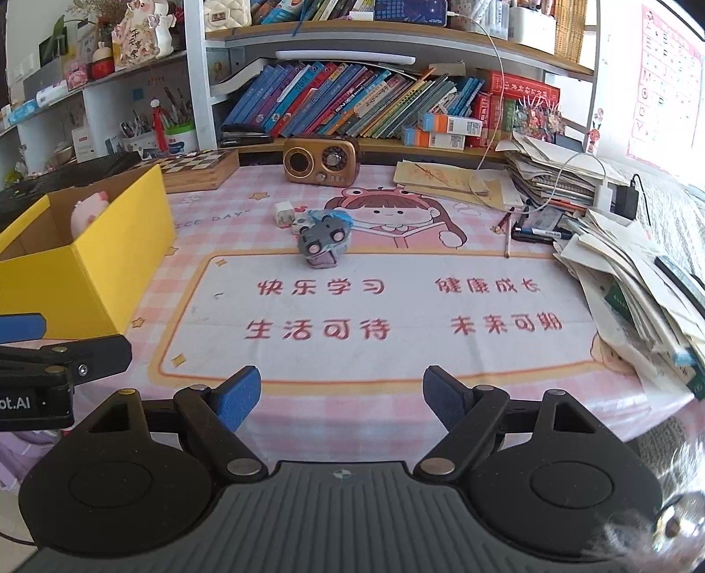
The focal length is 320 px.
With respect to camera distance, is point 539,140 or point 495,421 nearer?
point 495,421

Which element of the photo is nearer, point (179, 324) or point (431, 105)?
point (179, 324)

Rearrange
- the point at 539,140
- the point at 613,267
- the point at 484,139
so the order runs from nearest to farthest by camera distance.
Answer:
the point at 613,267, the point at 539,140, the point at 484,139

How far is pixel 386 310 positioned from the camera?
0.328 meters

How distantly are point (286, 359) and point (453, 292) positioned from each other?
194 millimetres

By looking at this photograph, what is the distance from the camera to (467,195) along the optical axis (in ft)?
1.802

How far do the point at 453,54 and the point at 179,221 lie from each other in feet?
2.508

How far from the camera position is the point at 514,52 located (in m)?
0.530

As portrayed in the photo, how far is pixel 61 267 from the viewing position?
22.1 centimetres

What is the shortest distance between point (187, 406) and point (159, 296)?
1.049ft

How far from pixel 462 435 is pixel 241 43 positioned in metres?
0.885

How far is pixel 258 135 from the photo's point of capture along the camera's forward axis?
0.702 meters

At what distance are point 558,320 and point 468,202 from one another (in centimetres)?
29.6

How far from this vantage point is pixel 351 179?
1.832 feet

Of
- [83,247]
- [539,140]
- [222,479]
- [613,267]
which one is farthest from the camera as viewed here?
[539,140]

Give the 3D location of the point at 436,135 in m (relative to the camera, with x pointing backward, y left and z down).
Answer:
(-0.664, -0.220, -0.358)

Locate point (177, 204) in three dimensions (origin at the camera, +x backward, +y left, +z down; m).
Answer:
(-0.547, 0.302, -0.166)

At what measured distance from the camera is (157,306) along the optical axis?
330 millimetres

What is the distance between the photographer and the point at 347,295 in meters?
0.346

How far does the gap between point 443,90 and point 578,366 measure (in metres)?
0.671

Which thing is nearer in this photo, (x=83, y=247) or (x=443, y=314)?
(x=83, y=247)

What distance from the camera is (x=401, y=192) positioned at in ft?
1.836

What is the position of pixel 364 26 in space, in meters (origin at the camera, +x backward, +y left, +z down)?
(-0.509, -0.052, -0.546)
